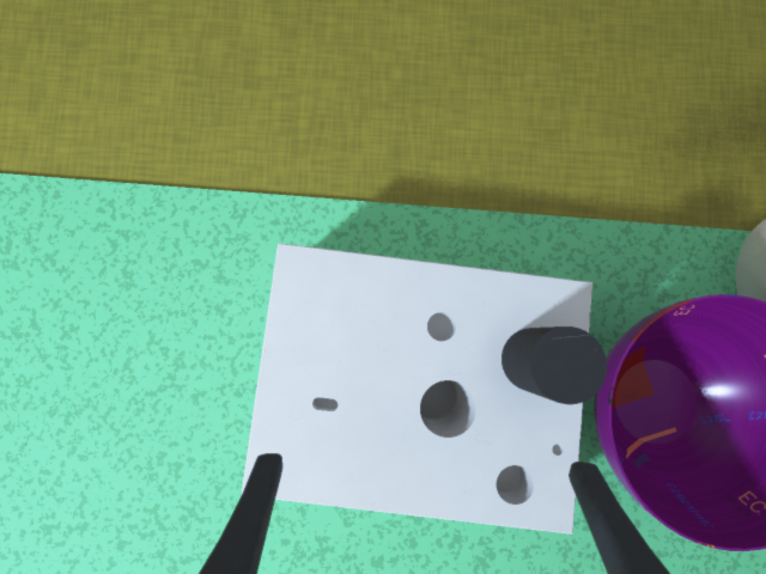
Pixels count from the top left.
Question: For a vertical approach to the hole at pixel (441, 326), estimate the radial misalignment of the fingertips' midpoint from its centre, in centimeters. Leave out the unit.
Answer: 3.8

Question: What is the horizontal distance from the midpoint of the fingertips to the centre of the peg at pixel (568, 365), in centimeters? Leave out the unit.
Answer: 6.0

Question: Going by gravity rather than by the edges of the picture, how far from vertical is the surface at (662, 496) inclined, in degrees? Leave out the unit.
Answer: 30

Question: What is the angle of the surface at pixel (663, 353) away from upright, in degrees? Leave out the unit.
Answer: 47

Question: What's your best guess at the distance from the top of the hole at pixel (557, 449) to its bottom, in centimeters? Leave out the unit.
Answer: 0.3

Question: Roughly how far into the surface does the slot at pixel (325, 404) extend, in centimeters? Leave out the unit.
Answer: 0.7

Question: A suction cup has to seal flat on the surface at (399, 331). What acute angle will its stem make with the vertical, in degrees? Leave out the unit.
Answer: 0

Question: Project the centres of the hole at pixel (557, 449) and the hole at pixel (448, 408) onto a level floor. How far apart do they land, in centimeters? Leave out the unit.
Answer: 4.9

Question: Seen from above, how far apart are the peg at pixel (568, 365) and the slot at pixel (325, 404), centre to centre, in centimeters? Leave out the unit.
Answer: 9.1

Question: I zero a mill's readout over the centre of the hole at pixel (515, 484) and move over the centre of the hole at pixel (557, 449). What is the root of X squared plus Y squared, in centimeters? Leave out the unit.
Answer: 2.3

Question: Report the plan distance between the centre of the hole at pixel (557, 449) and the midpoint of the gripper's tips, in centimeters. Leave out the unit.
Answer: 6.9

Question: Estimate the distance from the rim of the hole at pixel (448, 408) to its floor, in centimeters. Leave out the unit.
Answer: 4.7

